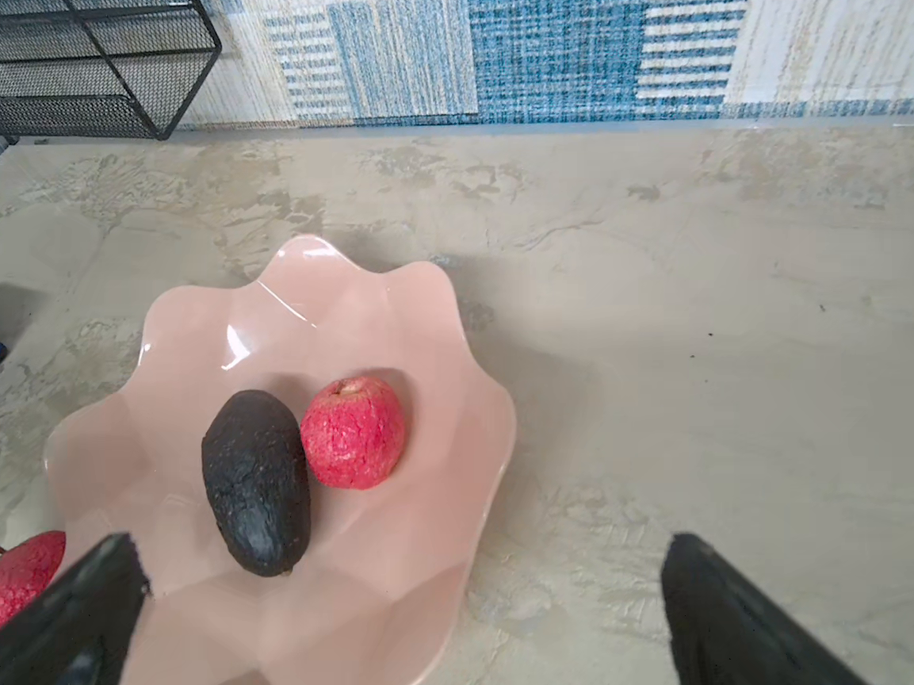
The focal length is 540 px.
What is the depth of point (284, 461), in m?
0.278
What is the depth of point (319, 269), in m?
0.351
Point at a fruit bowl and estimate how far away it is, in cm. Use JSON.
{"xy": [259, 658], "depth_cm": 25.0}
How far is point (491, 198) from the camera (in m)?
0.435
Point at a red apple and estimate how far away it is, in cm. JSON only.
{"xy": [354, 417], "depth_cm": 27.6}
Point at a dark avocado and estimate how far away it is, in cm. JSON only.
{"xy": [254, 446], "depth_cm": 27.5}
